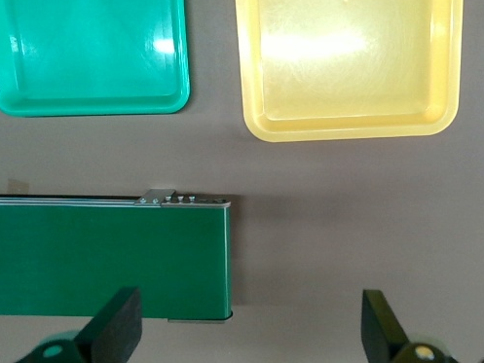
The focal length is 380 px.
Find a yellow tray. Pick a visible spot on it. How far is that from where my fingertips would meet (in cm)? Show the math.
Where the fingertips would meet: pixel (255, 299), depth ≈ 16.4 cm
Yellow tray: pixel (350, 12), depth ≈ 46.4 cm
Forward = object depth - fingertip depth = 46.4 - 16.4 = 30.0 cm
Right of the fingertips ≈ 9.7 cm
Down from the fingertips ≈ -24.5 cm
Total distance = √(forward² + right² + down²) = √(30.0² + 9.7² + (-24.5)²) = 39.9 cm
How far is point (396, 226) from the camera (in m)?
0.520
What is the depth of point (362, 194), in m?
0.511
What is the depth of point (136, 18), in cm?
47.0
